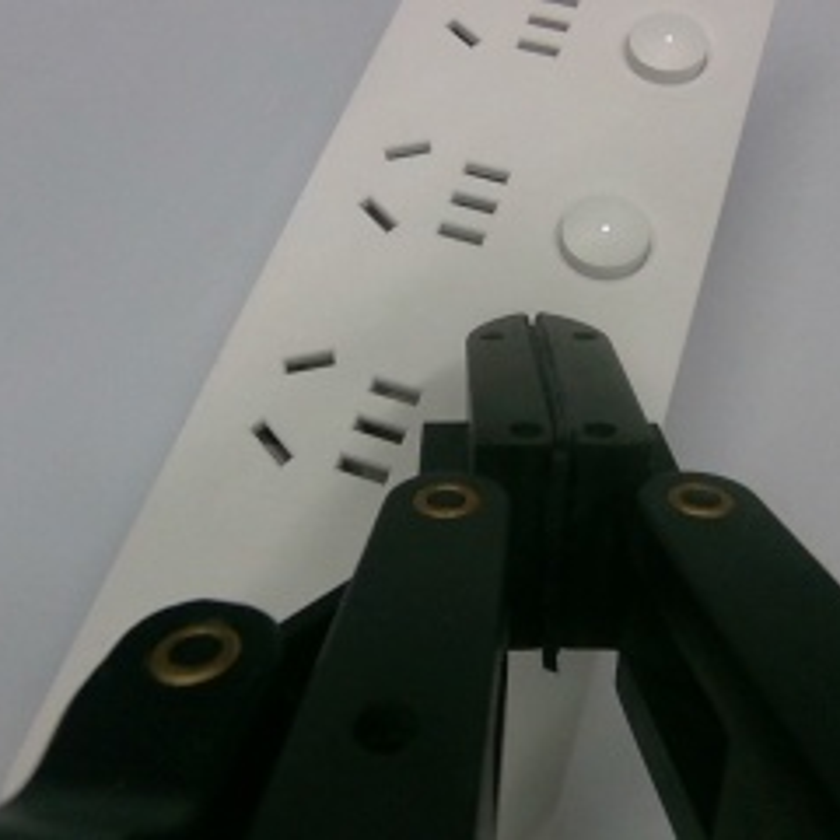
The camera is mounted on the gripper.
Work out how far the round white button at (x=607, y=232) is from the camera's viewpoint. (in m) Looks like 0.124m.
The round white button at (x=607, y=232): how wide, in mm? Just about 15mm.
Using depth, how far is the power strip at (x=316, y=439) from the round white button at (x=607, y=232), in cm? Around 5.7cm.
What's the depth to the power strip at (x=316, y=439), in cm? The camera is 11.6cm from the power strip at (x=316, y=439).
